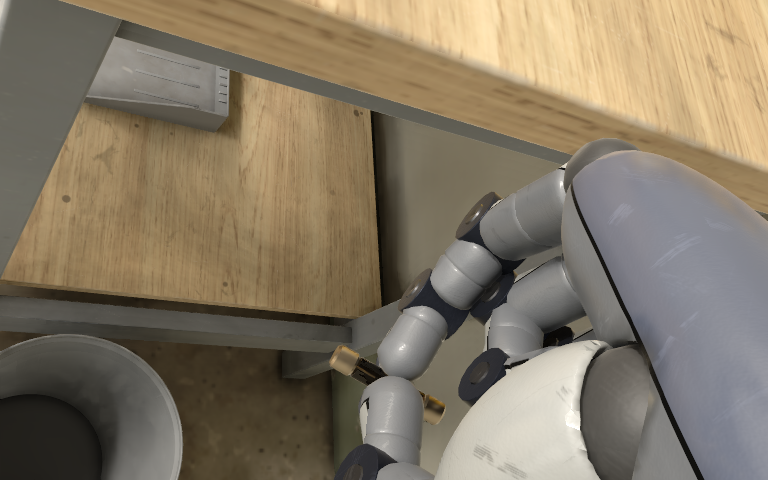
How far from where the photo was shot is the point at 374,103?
39.2cm

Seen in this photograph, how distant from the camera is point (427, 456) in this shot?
0.98 metres

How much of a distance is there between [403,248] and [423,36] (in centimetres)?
86.1

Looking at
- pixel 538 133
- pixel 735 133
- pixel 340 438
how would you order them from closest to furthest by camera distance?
pixel 538 133 → pixel 735 133 → pixel 340 438

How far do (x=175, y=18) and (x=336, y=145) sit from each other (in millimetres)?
840

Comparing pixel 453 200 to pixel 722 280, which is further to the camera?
pixel 453 200

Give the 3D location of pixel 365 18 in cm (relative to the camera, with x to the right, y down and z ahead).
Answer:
(-0.6, -7.4, 23.6)

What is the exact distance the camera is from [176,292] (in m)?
0.85

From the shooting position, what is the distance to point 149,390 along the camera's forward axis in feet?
2.64

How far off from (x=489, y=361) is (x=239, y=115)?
34.52 inches

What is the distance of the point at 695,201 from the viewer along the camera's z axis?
111 millimetres

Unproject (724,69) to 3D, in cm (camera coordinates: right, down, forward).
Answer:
(18.1, -9.1, 37.5)

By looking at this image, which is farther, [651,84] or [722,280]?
[651,84]

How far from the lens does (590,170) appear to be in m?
0.13

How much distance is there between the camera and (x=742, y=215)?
11.1 cm

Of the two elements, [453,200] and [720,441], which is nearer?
[720,441]

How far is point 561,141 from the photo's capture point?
0.32m

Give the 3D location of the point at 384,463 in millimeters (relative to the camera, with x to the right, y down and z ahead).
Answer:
(0, 48, 151)

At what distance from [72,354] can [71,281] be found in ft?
0.27

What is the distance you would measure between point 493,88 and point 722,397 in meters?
0.21

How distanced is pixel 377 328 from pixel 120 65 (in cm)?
47.4

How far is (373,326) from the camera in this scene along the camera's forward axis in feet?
3.11

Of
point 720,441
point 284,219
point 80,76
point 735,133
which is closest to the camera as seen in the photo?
point 720,441
